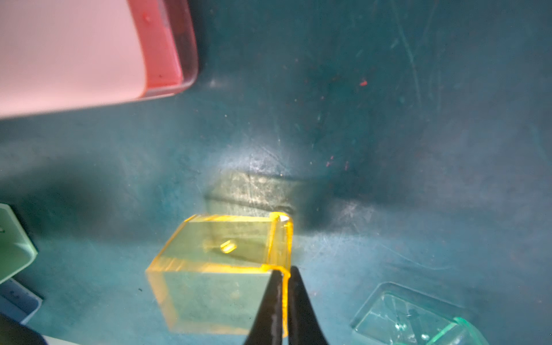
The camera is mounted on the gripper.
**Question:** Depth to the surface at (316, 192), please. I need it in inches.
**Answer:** 3.9

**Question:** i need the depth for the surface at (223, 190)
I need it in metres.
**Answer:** 0.110

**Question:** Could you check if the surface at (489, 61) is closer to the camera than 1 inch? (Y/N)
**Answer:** N

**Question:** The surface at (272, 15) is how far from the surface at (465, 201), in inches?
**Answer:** 4.4

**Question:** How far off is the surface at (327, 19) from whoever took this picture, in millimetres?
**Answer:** 73

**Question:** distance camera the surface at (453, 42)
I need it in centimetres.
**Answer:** 6.9

